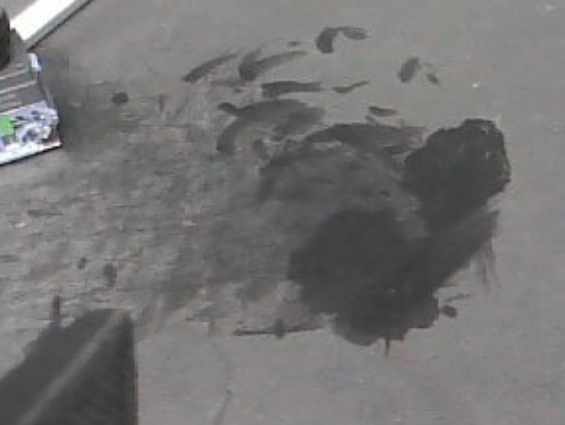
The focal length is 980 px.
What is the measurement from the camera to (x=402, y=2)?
42.4 cm

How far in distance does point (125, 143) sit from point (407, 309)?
0.13m

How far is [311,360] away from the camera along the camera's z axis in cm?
31.5

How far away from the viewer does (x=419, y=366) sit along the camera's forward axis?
1.013ft

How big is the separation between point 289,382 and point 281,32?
0.17 meters

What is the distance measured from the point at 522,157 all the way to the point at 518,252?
0.147 ft

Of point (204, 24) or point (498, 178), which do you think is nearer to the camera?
point (498, 178)

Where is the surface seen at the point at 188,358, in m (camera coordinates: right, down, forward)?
(-0.029, 0.046, 0.321)

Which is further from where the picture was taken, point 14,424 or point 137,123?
point 137,123

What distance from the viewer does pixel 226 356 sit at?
320 mm

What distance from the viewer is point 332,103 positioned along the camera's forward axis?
387mm

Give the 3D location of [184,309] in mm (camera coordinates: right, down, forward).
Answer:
(-32, 32, 333)

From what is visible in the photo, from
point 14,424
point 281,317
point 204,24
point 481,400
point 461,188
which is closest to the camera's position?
point 14,424

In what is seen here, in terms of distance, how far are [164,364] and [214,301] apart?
2.6 cm

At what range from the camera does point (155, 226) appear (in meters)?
0.36

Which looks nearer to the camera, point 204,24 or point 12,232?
point 12,232

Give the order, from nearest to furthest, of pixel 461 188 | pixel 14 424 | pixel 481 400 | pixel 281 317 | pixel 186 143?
1. pixel 14 424
2. pixel 481 400
3. pixel 281 317
4. pixel 461 188
5. pixel 186 143

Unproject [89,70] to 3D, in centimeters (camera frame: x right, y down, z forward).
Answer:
(-7.8, -5.9, 41.2)

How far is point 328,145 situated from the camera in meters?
0.37

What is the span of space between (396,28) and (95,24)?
0.13 m

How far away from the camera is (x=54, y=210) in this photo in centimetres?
36.6

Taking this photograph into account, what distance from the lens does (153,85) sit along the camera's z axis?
403 mm

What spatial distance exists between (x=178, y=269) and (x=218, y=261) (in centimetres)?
1.3
